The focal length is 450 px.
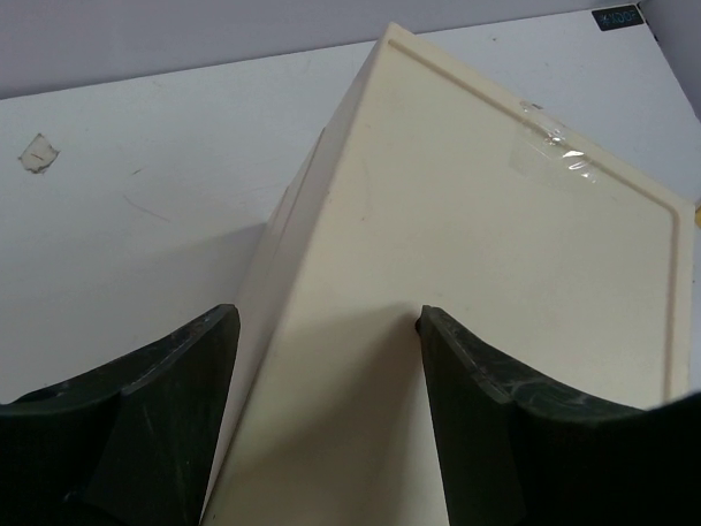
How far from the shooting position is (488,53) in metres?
0.55

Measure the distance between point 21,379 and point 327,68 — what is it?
1.230ft

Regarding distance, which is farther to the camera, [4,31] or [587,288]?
[4,31]

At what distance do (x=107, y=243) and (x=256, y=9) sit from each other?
228 millimetres

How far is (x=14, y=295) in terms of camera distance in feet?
1.02

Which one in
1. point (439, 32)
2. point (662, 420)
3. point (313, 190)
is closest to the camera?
point (662, 420)

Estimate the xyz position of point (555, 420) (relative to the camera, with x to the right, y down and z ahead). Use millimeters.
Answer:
(25, 19, 56)

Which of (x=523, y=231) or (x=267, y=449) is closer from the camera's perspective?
(x=267, y=449)

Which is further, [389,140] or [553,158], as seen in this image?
[553,158]

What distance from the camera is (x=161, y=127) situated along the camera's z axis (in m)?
0.38

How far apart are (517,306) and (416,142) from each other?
7.0 centimetres

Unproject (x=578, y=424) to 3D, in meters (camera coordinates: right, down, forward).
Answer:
(0.025, 0.018, 0.049)

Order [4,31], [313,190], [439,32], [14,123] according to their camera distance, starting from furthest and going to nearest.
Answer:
1. [439,32]
2. [14,123]
3. [4,31]
4. [313,190]

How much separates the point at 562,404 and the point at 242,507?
0.293ft

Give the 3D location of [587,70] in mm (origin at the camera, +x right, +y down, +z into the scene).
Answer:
(319, -259, 609)

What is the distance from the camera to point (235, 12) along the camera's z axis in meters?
0.37

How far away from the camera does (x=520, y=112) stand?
18.9 centimetres

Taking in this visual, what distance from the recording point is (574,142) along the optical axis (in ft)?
0.65

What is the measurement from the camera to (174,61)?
0.39 m

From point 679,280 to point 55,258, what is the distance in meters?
0.38

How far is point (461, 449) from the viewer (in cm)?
9.9

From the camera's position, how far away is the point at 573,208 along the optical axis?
18.7 centimetres

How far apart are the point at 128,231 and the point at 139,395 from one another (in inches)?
11.90
